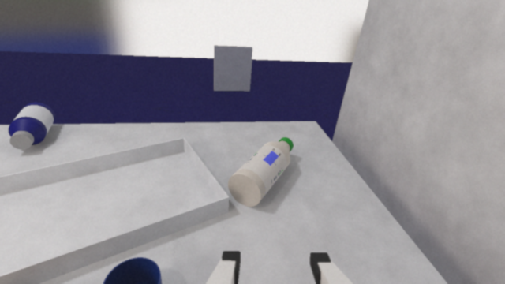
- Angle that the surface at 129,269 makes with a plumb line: 2°
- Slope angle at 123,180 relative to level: 0°
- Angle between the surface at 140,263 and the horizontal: 89°
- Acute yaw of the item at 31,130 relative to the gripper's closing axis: 69°
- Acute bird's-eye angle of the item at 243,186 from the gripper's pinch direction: 62°
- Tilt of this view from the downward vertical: 59°
